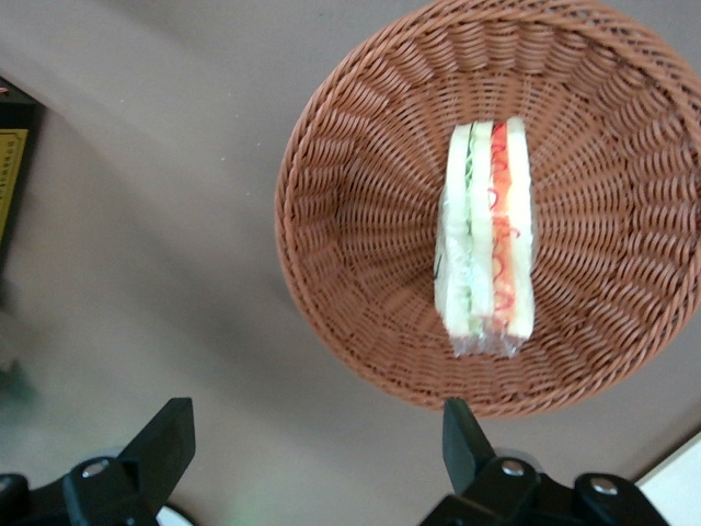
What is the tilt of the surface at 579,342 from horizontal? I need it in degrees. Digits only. 62
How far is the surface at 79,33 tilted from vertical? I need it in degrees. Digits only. 90
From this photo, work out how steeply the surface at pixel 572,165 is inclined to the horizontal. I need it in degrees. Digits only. 13
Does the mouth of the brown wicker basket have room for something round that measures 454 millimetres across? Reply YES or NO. NO
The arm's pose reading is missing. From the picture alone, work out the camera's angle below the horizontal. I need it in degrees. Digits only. 69
